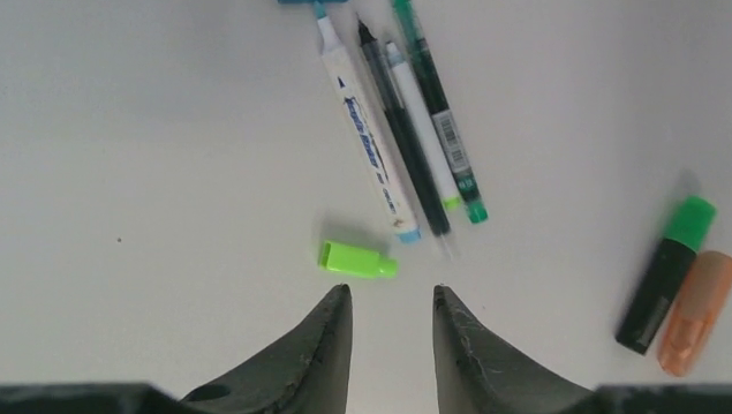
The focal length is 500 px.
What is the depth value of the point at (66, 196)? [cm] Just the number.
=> 18.9
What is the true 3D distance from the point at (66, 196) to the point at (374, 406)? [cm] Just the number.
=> 16.3
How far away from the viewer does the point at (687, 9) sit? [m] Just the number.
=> 0.297
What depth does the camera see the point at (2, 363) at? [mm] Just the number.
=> 185
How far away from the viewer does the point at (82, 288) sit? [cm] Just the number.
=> 19.3
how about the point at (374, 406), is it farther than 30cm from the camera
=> No.
